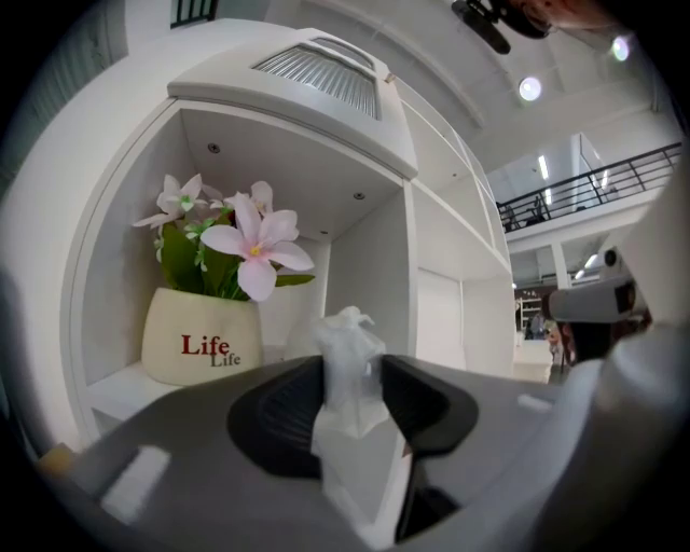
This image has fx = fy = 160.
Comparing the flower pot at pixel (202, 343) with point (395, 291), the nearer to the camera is the flower pot at pixel (202, 343).
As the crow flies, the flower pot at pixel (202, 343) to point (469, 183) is seventy-six centimetres.
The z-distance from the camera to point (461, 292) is seventy centimetres.
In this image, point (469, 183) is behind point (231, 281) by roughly thirty-two centimetres.
